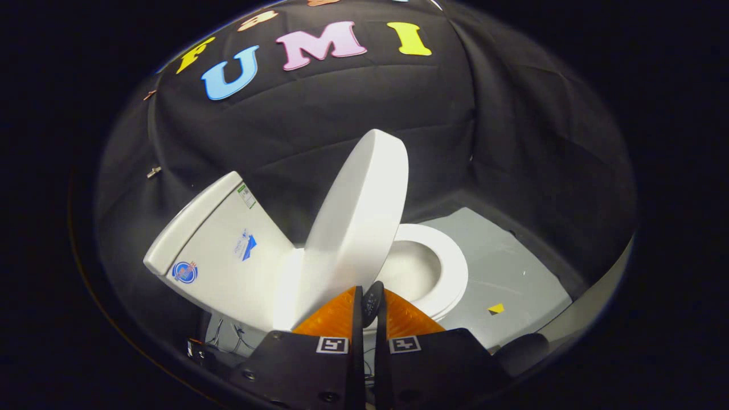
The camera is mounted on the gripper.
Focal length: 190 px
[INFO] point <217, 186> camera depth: 29 cm
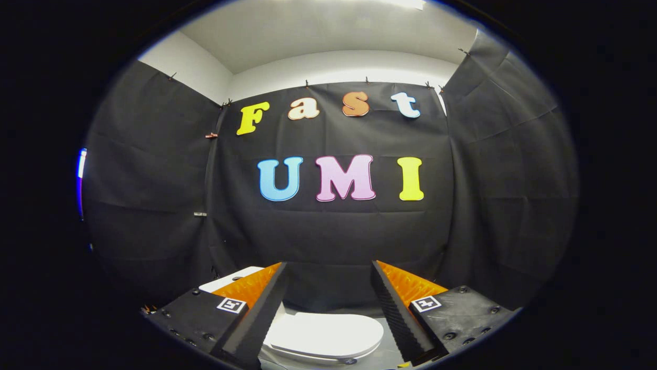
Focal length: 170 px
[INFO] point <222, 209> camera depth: 112 cm
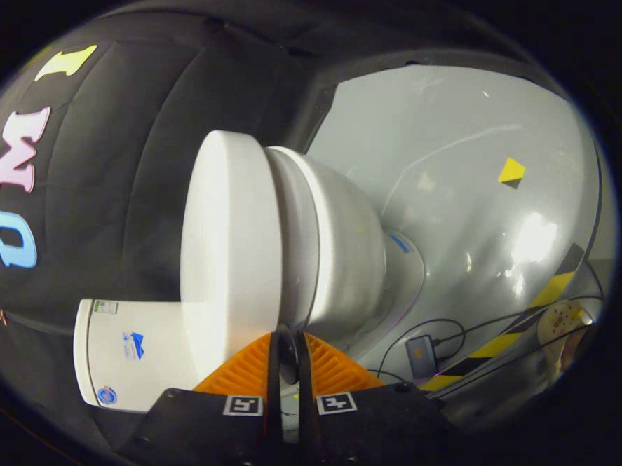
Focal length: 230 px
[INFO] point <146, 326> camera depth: 35 cm
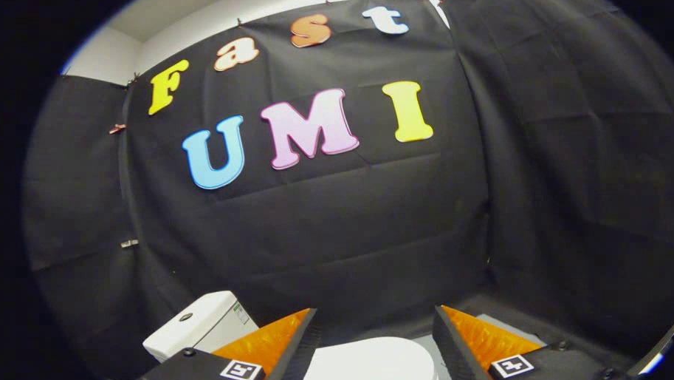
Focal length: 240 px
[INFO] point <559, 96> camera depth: 46 cm
